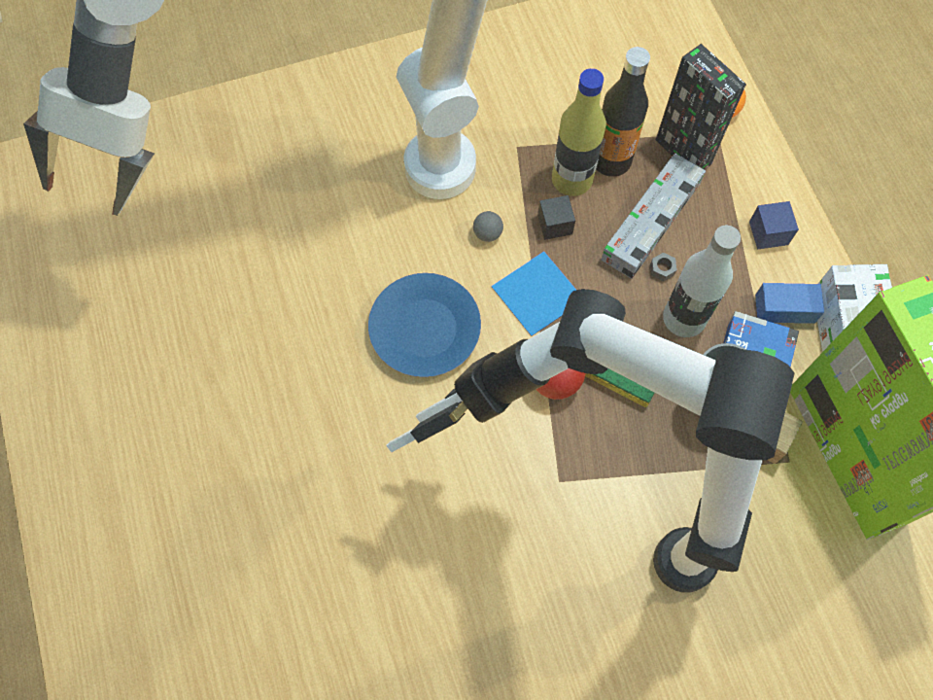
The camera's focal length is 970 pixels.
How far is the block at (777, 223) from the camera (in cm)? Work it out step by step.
Actual size ≈ 6.0 cm
Edge pixels: (751, 228), (796, 221)
Size in the image = sqrt((796 - 751)^2 + (228 - 221)^2) = 46 px
Depth = focal length * actual size / size in the image = 970 * 6.0 / 46 = 126.5 cm
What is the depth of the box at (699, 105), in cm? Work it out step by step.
Actual size ≈ 9.2 cm
Edge pixels: (670, 92), (731, 119)
Size in the image = sqrt((731 - 670)^2 + (119 - 92)^2) = 67 px
Depth = focal length * actual size / size in the image = 970 * 9.2 / 67 = 133.2 cm
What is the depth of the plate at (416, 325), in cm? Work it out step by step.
Actual size ≈ 15.1 cm
Edge pixels: (368, 325), (480, 325)
Size in the image = 480 - 368 = 112 px
Depth = focal length * actual size / size in the image = 970 * 15.1 / 112 = 130.8 cm
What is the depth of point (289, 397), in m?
1.285
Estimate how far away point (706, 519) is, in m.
0.943
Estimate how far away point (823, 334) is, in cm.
130.5
